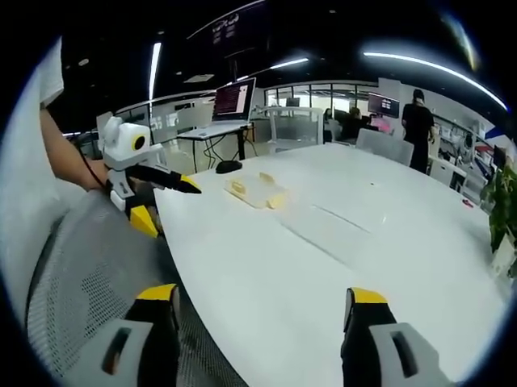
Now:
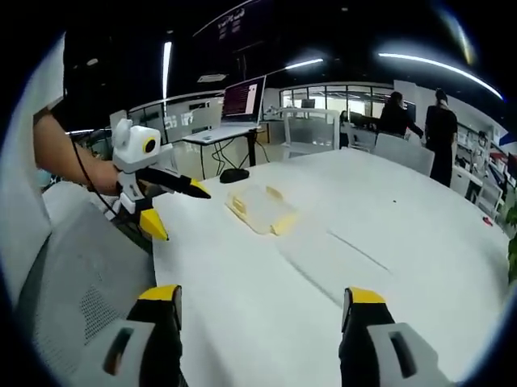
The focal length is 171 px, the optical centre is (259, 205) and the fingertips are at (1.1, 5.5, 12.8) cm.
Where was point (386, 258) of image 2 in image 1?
[369, 225]
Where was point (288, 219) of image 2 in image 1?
[281, 196]
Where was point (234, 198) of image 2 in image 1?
[234, 182]
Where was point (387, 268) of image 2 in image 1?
[370, 232]
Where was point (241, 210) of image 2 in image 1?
[240, 191]
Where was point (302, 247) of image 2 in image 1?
[295, 216]
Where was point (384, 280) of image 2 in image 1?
[368, 242]
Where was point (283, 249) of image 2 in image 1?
[279, 218]
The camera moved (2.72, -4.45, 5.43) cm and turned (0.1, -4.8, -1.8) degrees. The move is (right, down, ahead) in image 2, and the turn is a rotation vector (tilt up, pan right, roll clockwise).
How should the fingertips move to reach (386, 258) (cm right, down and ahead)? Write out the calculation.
Match in image 1: (369, 225)
Lens distortion: too large to triangulate
Depth ≈ 22.4 cm
Right of the camera ≈ 22.0 cm
Down from the camera ≈ 9.2 cm
Offset = (right, down, depth) - fingertips = (22.0, 9.2, 22.4) - (1.1, 5.5, 12.8) = (20.9, 3.7, 9.6) cm
Is that point where the fingertips would close? no
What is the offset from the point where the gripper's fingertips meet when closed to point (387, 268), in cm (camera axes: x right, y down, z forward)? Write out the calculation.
Match in image 1: (370, 232)
Lens distortion: too large to triangulate
Depth ≈ 20.7 cm
Right of the camera ≈ 20.9 cm
Down from the camera ≈ 10.3 cm
Offset = (right, down, depth) - fingertips = (20.9, 10.3, 20.7) - (1.1, 5.5, 12.8) = (19.8, 4.8, 7.9) cm
Is that point where the fingertips would close? no
